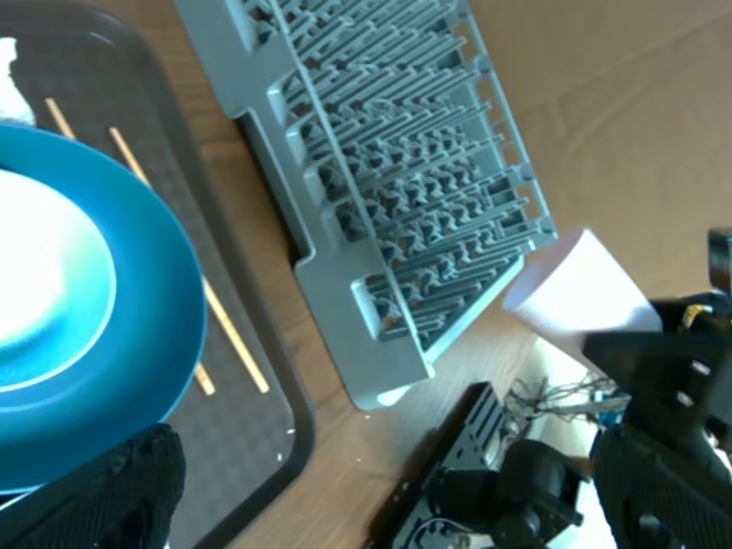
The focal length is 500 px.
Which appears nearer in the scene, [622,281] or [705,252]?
[622,281]

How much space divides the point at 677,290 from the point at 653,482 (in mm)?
909

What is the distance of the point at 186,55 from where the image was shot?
1.498 ft

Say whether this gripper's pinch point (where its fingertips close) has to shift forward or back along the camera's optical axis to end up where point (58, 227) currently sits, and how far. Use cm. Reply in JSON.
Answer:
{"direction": "forward", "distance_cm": 20.5}

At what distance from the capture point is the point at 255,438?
0.41 metres

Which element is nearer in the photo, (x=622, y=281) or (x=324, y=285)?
(x=622, y=281)

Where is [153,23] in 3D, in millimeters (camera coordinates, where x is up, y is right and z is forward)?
(220, -186, 439)

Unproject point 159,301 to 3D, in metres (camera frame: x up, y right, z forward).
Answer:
(-0.019, -0.144, 0.352)

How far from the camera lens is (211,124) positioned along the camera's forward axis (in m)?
0.46

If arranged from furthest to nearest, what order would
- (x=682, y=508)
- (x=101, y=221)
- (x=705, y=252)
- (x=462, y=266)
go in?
(x=705, y=252) > (x=462, y=266) > (x=101, y=221) > (x=682, y=508)

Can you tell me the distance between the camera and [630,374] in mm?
293

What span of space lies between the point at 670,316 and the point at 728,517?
30.6cm

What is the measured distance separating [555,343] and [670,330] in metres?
0.07

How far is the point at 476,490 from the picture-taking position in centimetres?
48.7

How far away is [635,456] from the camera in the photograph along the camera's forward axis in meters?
0.08

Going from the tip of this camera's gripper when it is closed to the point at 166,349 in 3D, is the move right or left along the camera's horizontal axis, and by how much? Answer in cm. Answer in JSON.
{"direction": "left", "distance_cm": 13.7}

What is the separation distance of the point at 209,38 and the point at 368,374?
34.2cm

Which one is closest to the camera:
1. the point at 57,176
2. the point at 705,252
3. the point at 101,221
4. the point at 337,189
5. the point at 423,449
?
the point at 57,176

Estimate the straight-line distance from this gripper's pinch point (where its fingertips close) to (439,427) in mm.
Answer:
542

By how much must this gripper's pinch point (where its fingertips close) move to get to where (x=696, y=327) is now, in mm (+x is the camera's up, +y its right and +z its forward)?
(2, 196, 194)

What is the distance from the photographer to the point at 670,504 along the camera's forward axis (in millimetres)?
71

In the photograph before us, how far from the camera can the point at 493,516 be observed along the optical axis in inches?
18.26

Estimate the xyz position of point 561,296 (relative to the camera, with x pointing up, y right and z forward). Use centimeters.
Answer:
(-1.3, 12.0, 29.7)

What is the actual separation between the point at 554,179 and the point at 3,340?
833mm

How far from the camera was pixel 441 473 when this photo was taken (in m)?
0.53

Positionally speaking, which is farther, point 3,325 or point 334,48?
point 334,48

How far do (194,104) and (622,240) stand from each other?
73.6 centimetres
